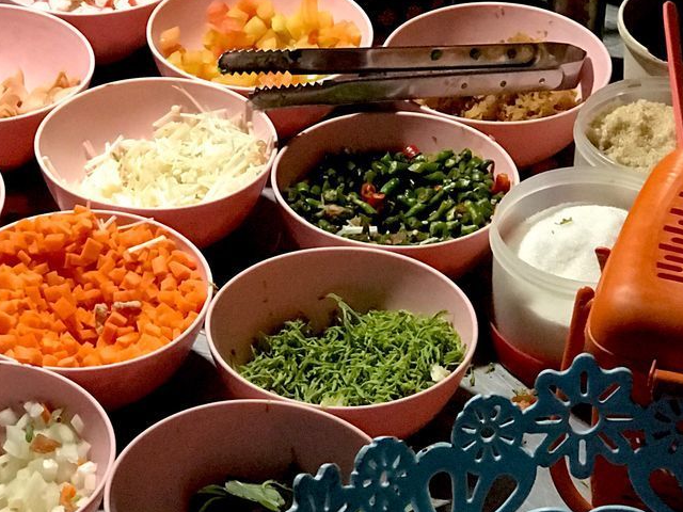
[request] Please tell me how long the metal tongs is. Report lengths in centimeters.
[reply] About 22 cm.
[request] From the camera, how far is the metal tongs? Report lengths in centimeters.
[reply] About 127 cm.
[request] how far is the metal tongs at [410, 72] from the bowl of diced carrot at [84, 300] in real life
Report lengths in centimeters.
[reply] About 26 cm.
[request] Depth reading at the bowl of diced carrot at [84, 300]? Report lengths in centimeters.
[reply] About 115 cm.
